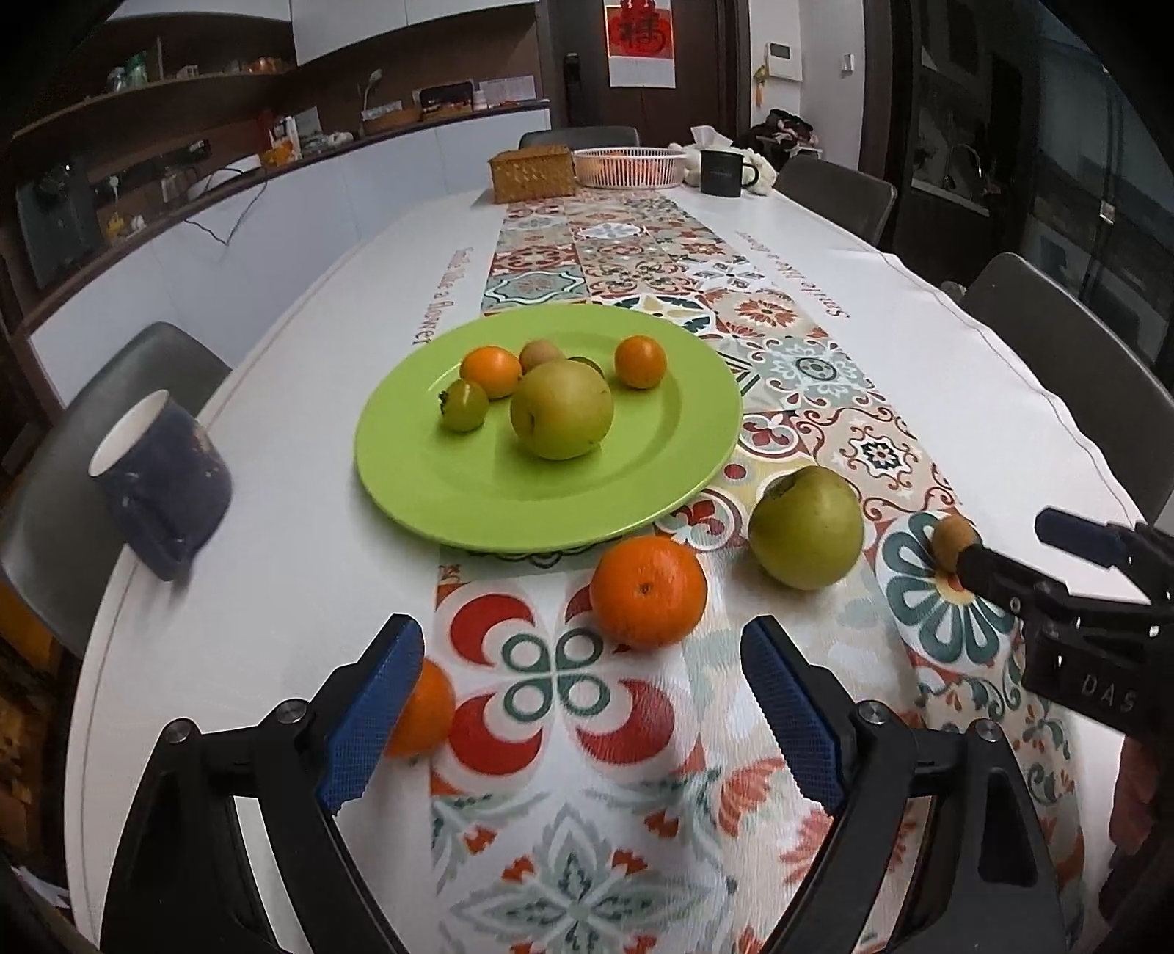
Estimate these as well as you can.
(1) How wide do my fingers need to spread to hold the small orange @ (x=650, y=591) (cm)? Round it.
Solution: 4 cm
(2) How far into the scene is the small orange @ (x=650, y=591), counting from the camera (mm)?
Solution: 148 mm
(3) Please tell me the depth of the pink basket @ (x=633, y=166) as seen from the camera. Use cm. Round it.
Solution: 71 cm
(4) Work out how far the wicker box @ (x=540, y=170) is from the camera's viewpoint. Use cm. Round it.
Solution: 69 cm
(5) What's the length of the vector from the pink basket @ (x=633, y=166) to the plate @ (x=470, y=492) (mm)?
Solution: 830 mm
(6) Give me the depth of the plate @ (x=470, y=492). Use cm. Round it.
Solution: 21 cm
